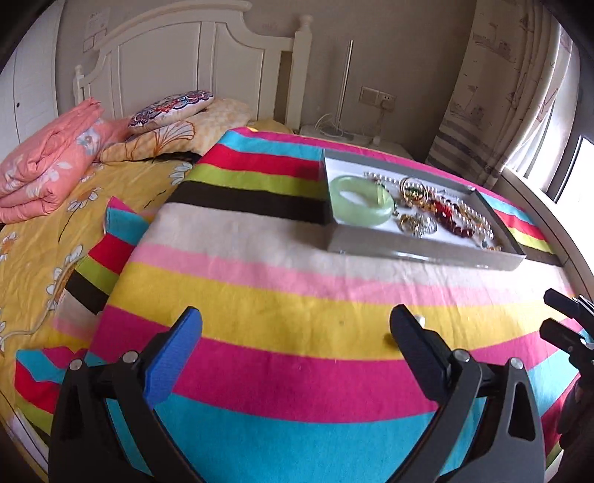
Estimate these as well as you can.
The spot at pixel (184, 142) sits 628 millimeters from the camera.
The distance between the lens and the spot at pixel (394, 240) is 184 millimeters.
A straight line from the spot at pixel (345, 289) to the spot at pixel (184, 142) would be 708 millimeters long.
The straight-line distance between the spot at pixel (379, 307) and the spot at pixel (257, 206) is 155 millimeters.
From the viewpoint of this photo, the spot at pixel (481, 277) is 200 millimeters away.
